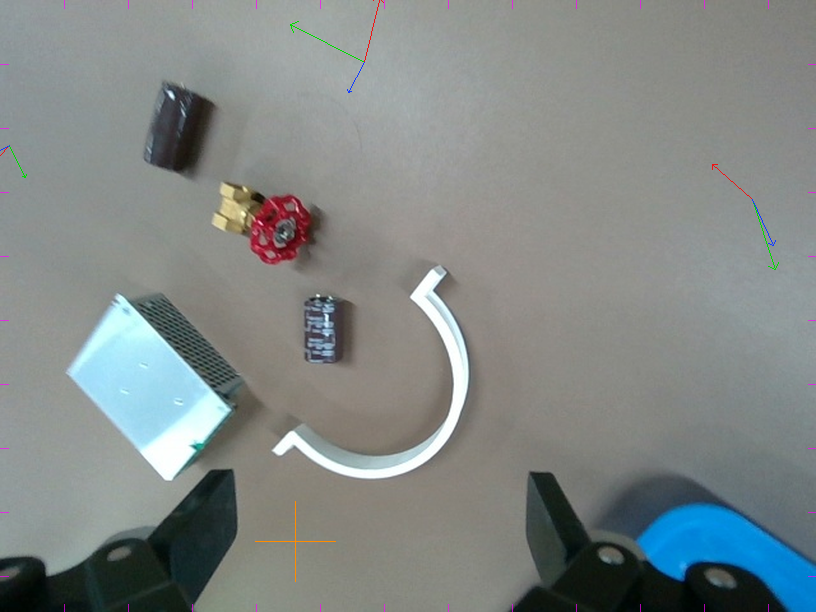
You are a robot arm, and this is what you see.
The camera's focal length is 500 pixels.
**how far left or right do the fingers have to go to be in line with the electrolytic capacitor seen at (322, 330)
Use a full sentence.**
Taken left-right from the claw, the electrolytic capacitor seen at (322, 330) is located 2.2 inches to the left.

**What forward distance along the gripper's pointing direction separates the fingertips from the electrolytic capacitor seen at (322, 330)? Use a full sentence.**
Along the gripper's pointing direction, the electrolytic capacitor seen at (322, 330) lies ahead of the fingertips by 8.0 inches.

